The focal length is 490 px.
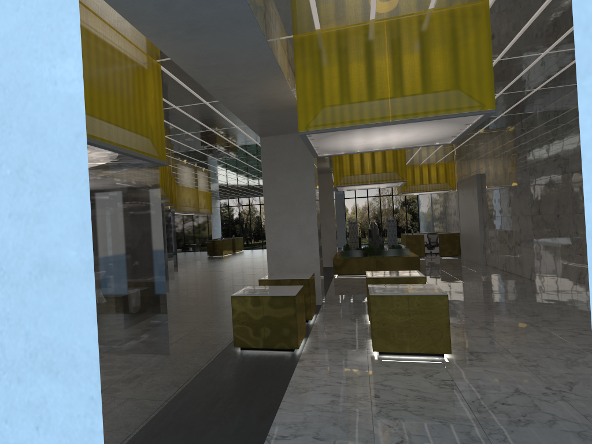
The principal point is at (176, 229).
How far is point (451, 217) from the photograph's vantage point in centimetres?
3299

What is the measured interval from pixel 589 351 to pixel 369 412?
5.27 metres

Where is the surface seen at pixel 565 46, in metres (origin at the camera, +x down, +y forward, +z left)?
(-3.79, 10.23, -8.08)

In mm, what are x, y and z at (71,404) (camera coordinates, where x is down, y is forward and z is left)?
(316, 890, 189)

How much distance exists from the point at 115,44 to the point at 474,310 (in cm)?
1139

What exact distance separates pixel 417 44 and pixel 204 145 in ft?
39.3

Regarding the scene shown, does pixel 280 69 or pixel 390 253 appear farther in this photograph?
pixel 390 253

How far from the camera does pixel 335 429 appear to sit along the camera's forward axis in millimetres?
5976

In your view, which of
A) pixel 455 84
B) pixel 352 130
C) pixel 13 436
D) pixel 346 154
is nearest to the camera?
pixel 13 436

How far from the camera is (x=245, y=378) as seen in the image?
8.22m

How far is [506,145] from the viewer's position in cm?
2031

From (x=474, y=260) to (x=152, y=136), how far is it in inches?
927

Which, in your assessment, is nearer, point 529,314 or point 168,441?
point 168,441

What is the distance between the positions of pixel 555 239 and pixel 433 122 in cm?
1081

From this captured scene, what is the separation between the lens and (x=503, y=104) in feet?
50.2

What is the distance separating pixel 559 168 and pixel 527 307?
17.0ft

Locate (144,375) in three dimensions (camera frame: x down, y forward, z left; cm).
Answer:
(257, 868, 56)

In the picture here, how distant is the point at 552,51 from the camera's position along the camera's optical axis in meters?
10.6

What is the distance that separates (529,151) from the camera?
696 inches

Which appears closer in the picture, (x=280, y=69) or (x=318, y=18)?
(x=318, y=18)

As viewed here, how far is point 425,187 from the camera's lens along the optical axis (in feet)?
102

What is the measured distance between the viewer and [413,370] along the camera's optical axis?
816cm

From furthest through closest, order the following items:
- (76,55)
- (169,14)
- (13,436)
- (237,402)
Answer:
(237,402)
(169,14)
(13,436)
(76,55)
